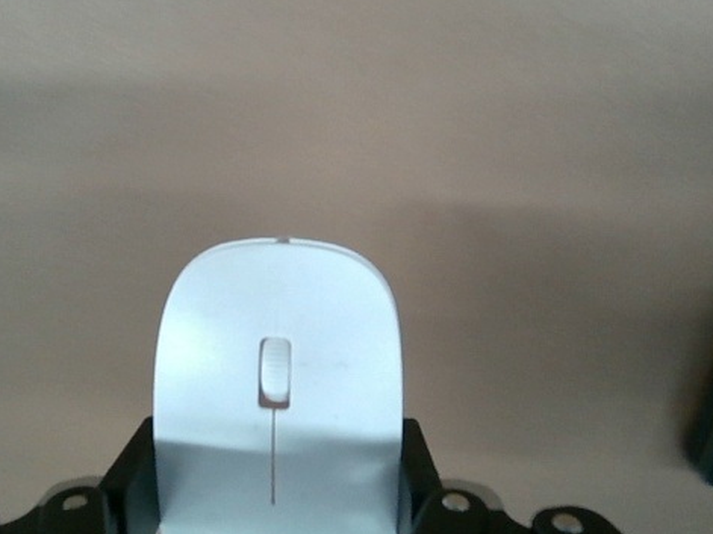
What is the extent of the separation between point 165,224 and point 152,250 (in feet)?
0.045

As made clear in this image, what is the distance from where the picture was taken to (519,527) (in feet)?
0.395

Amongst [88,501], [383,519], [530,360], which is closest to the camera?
[88,501]

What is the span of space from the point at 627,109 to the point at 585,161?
0.076 feet

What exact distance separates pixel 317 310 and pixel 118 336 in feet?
0.553

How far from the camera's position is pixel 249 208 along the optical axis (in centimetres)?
24.0

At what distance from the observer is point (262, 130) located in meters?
0.229

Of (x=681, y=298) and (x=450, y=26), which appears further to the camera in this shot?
(x=681, y=298)

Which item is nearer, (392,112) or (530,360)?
(392,112)

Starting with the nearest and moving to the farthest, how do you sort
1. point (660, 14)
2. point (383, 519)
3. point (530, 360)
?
1. point (383, 519)
2. point (660, 14)
3. point (530, 360)

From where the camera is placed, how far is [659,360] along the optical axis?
250mm

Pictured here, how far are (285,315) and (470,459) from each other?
0.172m

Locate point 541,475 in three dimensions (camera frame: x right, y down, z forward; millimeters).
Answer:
(82, 93, 270)

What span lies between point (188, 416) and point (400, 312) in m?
0.130

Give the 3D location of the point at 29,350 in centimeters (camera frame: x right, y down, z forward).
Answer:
(-15.6, 4.0, 27.0)

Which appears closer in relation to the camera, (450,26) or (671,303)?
(450,26)

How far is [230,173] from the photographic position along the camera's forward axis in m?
0.236

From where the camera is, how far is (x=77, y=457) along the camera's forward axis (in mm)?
288

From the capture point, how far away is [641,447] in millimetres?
263

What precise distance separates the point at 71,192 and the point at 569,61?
206 millimetres

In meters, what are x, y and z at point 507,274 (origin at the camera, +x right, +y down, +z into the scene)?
(0.061, 0.003, 0.242)

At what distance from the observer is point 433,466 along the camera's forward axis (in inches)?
5.34

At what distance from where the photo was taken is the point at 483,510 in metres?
0.116
